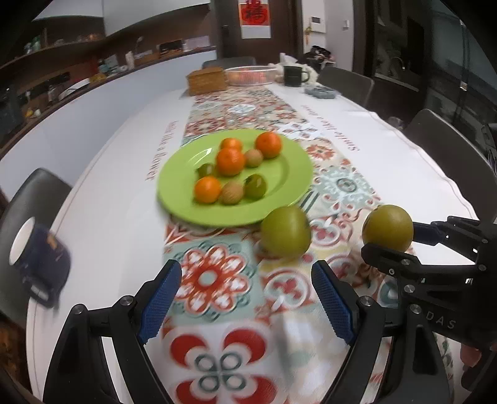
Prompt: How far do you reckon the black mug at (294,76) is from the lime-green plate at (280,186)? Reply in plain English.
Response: The segment joining the black mug and the lime-green plate has a length of 70.9 cm.

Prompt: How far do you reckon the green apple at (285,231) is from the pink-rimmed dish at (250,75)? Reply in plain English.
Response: The segment joining the green apple and the pink-rimmed dish has a length of 82.0 cm.

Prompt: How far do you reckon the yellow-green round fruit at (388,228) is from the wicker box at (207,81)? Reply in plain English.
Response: The segment joining the yellow-green round fruit and the wicker box has a length of 81.8 cm.

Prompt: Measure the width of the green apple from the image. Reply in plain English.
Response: For the green apple, the width is 4.6 cm.

